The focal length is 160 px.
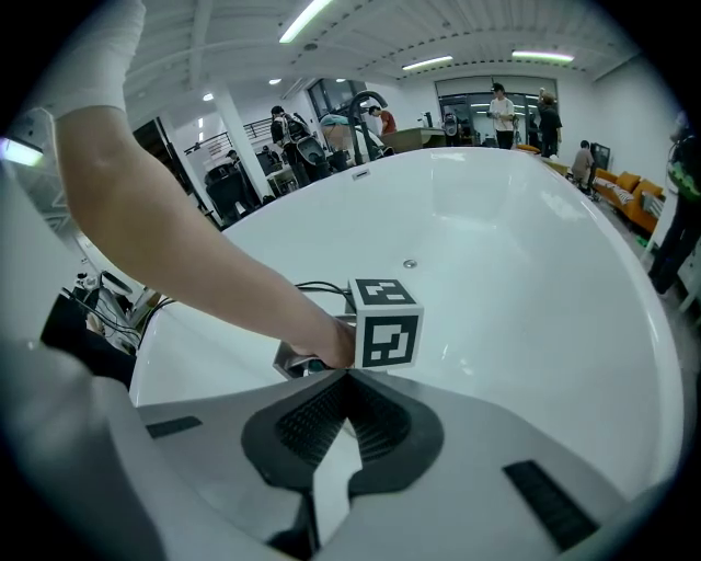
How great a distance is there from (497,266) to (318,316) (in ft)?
2.514

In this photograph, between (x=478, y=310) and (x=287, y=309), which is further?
(x=478, y=310)

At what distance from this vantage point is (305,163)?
0.491 m

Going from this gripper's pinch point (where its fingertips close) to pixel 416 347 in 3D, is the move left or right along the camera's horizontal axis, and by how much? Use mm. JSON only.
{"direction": "right", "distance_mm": 72}

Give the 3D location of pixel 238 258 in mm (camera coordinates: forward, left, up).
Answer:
(120, 92, 24)

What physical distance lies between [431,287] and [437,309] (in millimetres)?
111

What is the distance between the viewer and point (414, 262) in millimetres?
747

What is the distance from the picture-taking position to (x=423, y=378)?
1.235 ft

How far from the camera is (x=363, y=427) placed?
3.27 inches

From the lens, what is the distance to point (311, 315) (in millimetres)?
149

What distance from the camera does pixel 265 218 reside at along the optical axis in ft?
1.452

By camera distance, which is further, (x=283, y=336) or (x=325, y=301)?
(x=325, y=301)

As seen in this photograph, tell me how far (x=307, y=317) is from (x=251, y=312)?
1.88 inches

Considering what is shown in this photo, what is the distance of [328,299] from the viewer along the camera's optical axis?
0.643m

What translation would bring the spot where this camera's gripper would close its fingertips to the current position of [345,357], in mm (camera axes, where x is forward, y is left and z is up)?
(56, -2, -19)

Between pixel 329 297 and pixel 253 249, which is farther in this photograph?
pixel 329 297

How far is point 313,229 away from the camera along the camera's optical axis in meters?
0.546

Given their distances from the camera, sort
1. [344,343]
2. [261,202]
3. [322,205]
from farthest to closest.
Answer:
[261,202], [322,205], [344,343]

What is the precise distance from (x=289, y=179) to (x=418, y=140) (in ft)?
7.470

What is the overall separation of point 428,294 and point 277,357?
570mm

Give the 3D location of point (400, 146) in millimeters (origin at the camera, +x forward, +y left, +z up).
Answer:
(1244, -469, 1328)

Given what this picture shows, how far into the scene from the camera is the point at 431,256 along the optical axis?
736 mm

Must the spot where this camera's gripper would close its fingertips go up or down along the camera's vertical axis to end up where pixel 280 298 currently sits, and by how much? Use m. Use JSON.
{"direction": "up", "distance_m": 0.044}

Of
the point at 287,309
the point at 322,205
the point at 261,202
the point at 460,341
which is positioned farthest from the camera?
the point at 261,202

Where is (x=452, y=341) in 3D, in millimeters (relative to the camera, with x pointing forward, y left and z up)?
(428, -299, -156)

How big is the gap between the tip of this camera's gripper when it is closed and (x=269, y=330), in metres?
0.070

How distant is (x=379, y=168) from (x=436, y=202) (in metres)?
0.521
